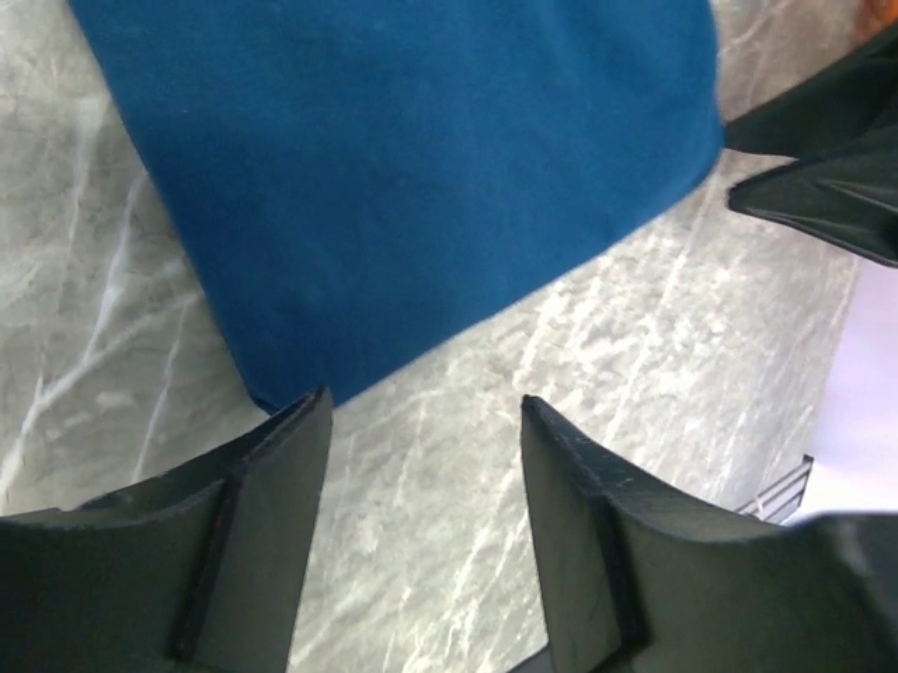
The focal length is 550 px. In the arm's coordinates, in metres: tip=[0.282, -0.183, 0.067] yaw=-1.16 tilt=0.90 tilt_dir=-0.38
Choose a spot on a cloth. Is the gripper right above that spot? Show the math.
Cloth: at (375, 168)
Spot straight below the gripper: (332, 359)
Offset right in the image ≈ 0.017 m
Offset up in the image ≈ 0.060 m
Image right, in the arm's axes = (cos(yaw), sin(yaw)) = (cos(-1.16), sin(-1.16)) = (0.399, -0.917)
Image up, in the arm's axes = (-sin(yaw), cos(yaw)) = (0.917, 0.399)
Move = offset right × image right + offset up × image up = 0.017 × (0.399, -0.917) + 0.060 × (0.917, 0.399) = (0.062, 0.008) m
Target = tip + move = (0.282, -0.183) + (0.062, 0.008) = (0.344, -0.175) m
Distance to move = √(0.062² + 0.008²) = 0.063 m
Lined up (within 0.02 m)? 0.063 ≥ 0.02, so no
